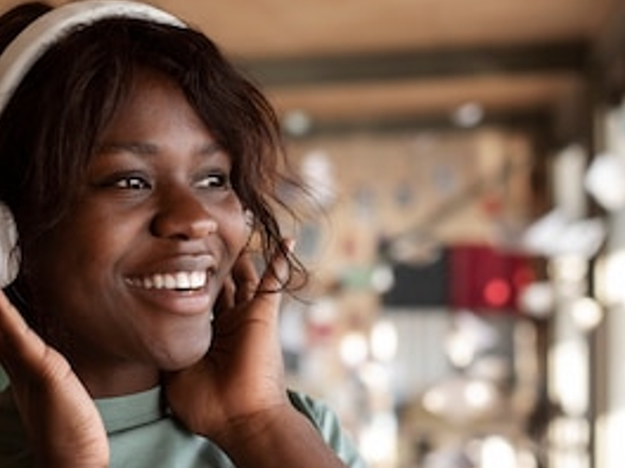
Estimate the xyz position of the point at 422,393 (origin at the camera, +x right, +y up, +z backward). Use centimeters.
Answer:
(65, -96, -701)

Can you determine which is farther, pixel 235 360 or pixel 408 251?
pixel 408 251

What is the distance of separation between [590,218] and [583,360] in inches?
32.8

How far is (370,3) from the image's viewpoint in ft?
13.9

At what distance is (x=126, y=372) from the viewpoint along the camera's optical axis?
0.84 m

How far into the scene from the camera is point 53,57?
0.79 m

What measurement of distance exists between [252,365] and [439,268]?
6.20m

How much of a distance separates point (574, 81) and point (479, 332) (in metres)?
1.92

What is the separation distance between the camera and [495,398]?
6.92 m

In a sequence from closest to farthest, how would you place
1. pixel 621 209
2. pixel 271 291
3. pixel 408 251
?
pixel 271 291 < pixel 621 209 < pixel 408 251

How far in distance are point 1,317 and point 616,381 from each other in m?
4.15

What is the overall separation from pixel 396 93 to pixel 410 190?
3.31ft

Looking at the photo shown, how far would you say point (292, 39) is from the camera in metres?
4.96

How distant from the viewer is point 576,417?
5.60 m

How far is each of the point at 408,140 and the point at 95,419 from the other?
6.42 meters

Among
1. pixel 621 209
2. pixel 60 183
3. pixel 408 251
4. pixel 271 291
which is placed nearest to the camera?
pixel 60 183

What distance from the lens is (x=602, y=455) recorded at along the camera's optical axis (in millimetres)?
4686

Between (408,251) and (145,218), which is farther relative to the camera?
(408,251)

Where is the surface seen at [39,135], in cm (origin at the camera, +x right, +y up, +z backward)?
(-19, 7, -77)

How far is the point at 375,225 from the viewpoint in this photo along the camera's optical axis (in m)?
7.10

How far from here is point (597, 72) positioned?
197 inches

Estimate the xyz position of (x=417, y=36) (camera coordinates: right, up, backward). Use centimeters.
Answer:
(45, 85, -501)

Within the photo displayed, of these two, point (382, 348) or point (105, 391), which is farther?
point (382, 348)
